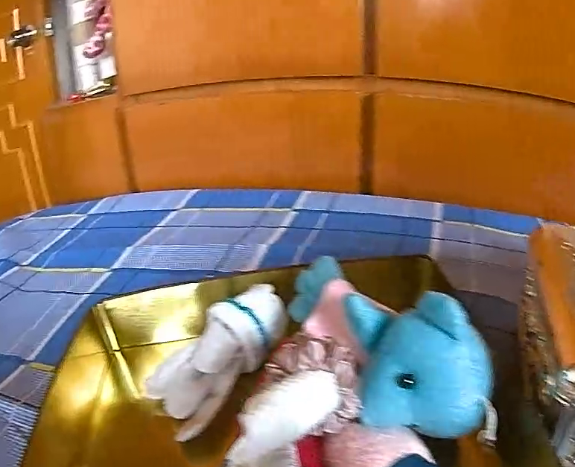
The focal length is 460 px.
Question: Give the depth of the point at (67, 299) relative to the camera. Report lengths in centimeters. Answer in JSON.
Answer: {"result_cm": 46.1}

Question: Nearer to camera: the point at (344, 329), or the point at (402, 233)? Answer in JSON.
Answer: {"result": "point at (344, 329)"}

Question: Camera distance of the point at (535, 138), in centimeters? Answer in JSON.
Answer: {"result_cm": 52.6}

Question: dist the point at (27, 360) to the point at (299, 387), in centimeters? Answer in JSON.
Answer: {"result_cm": 31.3}

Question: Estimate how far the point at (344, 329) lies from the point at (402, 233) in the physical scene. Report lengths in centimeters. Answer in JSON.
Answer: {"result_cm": 27.7}

